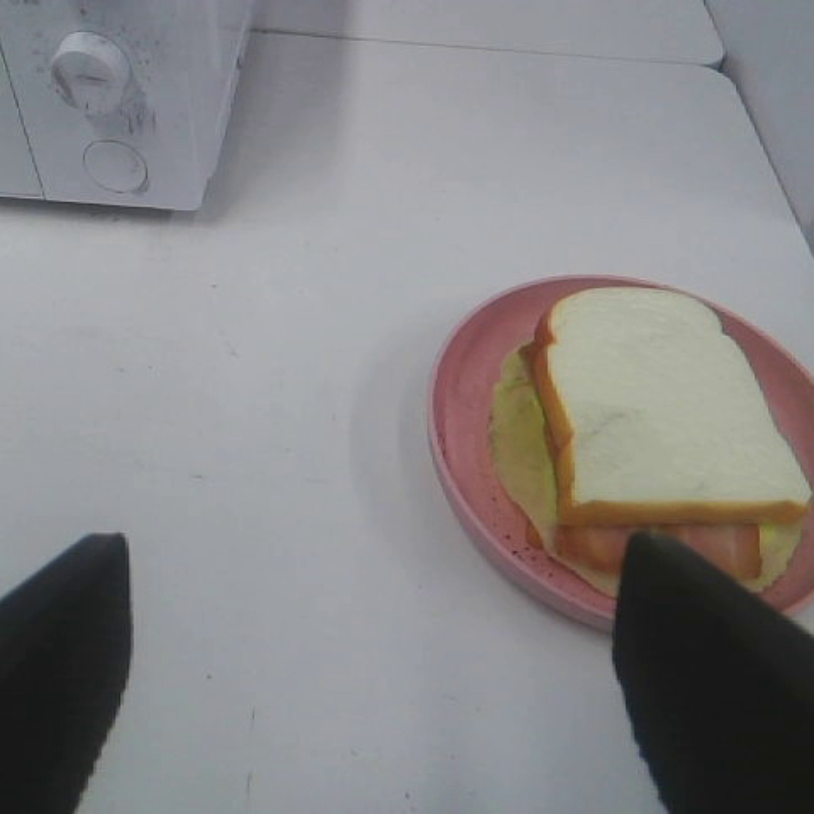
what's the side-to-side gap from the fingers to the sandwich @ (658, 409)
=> It's 13.6 cm to the right.
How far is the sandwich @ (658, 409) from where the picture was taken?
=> It's about 39.5 cm away.
